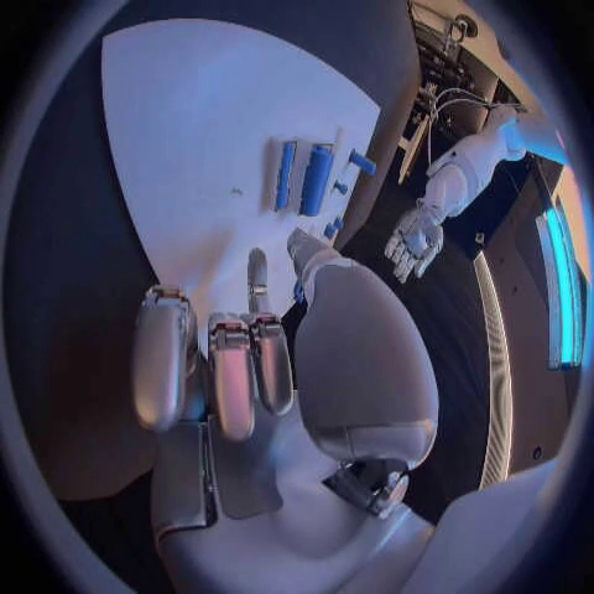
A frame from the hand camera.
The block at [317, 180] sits 0.158 meters from the camera.
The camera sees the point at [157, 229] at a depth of 0.085 meters.
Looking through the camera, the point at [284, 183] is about 0.146 meters away.
